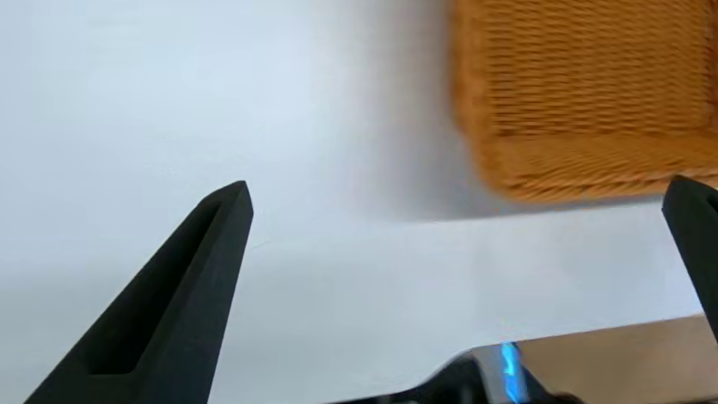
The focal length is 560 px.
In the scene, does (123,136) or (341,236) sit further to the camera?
(341,236)

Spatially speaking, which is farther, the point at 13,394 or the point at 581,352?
the point at 581,352

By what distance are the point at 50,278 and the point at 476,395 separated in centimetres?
28.4

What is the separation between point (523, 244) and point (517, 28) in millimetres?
155

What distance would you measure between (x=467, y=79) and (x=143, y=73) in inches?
7.37

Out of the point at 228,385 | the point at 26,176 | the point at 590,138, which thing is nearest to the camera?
the point at 26,176

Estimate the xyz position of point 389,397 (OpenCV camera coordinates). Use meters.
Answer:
(0.022, 0.136, 0.379)

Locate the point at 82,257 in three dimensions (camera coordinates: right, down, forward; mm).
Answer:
(-156, 32, 335)

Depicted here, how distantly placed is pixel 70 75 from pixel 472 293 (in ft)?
0.935

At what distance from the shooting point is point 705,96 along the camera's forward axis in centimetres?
41.8

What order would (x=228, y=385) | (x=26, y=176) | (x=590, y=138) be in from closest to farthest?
(x=26, y=176) → (x=228, y=385) → (x=590, y=138)

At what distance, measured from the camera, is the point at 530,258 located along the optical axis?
404mm

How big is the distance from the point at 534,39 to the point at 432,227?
15.1 centimetres

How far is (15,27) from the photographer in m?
0.324

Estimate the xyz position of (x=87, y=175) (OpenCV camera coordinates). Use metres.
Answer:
(-0.152, -0.014, 0.335)

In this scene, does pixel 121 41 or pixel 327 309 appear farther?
pixel 327 309

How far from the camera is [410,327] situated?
0.384 metres

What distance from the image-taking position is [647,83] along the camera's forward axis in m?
0.407

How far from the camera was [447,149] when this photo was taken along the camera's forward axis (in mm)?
386

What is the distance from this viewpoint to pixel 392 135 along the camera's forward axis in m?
0.377

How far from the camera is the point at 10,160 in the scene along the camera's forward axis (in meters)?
0.326

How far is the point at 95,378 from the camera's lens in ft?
0.245

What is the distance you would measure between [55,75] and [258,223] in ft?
0.447
